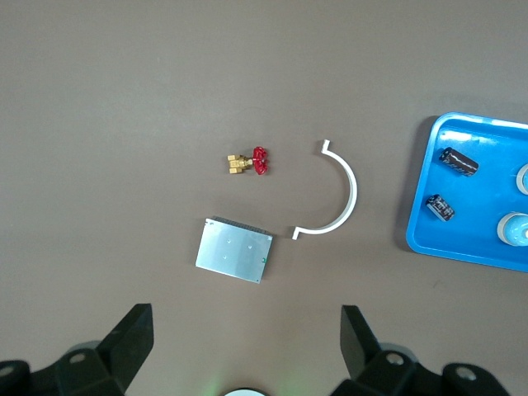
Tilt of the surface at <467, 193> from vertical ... 89°
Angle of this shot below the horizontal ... 81°
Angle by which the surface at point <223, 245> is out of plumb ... 90°
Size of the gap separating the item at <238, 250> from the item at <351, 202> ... 4 centimeters
